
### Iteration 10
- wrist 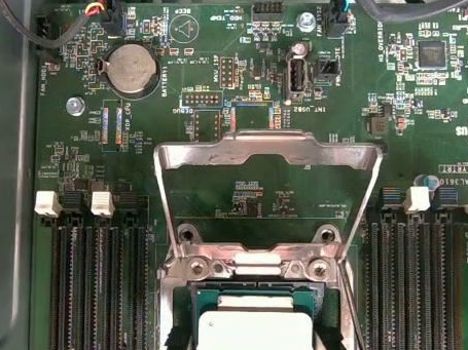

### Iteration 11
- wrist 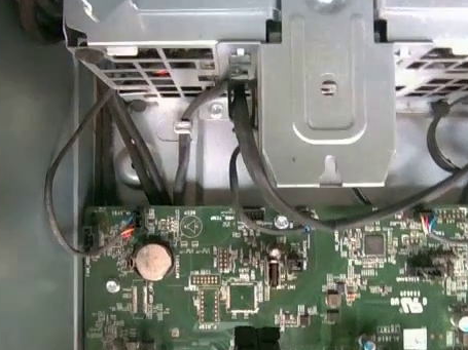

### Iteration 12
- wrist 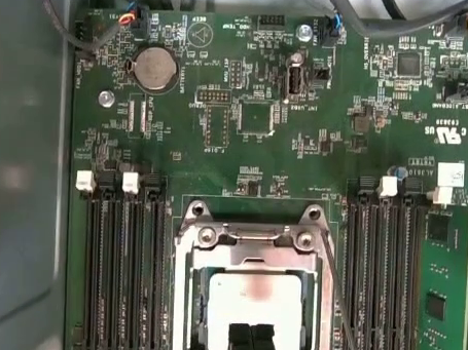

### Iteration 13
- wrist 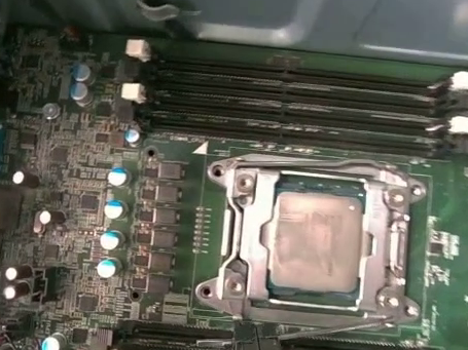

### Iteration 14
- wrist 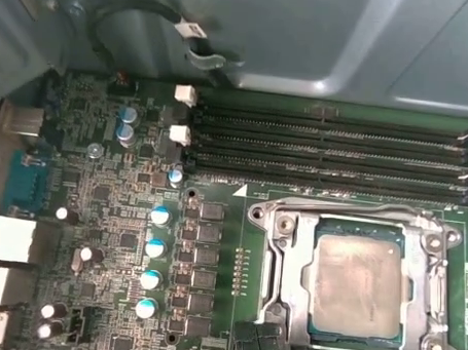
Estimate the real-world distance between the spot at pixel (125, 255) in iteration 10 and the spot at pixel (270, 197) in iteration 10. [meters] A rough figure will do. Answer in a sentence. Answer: Taking depth into account, the spot at pixel (125, 255) in iteration 10 and the spot at pixel (270, 197) in iteration 10 are 0.06 m apart.
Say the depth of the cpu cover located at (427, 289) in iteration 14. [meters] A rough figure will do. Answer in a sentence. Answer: From where the picture was taken, the cpu cover located at (427, 289) in iteration 14 is about 0.18 m away.
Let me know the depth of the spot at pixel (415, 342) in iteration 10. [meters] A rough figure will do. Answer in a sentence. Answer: Along the camera's viewing axis, the spot at pixel (415, 342) in iteration 10 is 0.16 m out.
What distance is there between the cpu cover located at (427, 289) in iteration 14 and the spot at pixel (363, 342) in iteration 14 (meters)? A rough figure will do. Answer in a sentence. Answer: The estimated distance from the spot at pixel (363, 342) in iteration 14 to the cpu cover located at (427, 289) in iteration 14 is 0.04 m.
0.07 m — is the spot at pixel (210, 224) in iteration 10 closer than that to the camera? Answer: no
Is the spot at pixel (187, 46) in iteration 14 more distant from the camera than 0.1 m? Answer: yes
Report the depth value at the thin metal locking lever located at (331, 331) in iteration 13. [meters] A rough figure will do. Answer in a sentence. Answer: Judging by eye, the thin metal locking lever located at (331, 331) in iteration 13 is 0.18 m from the camera.
